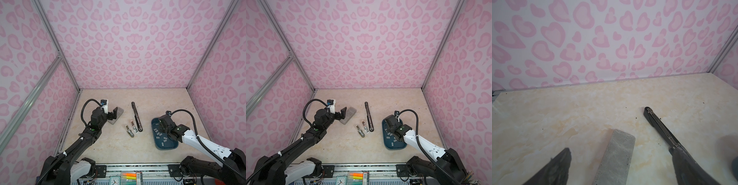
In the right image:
Q: What lateral correction lines the TCP up with the grey block near (615, 159)? Use m. Positive means left.
A: 0.010
Q: How far forward of the tool tip is the grey block near (615, 159), along the tool axis? Use m.
A: 0.095
